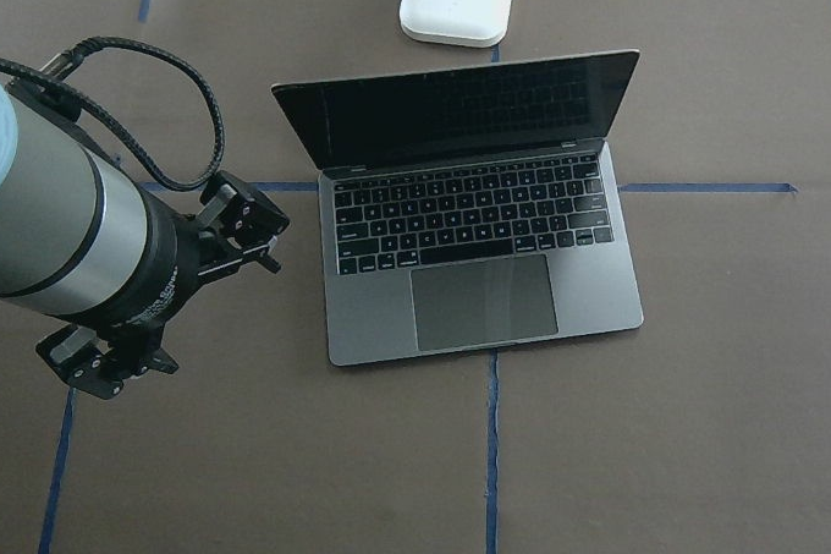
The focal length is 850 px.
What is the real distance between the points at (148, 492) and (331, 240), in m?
0.29
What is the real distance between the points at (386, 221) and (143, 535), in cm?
36.7
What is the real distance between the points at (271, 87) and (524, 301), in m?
0.36
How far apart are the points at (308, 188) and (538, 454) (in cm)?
36.4
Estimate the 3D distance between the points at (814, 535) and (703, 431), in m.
0.13
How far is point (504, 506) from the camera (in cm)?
78.4
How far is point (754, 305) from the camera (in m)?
0.85
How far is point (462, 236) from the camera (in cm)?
86.2
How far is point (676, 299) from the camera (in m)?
0.86
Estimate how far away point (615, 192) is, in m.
0.89
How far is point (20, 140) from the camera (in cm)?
30.3
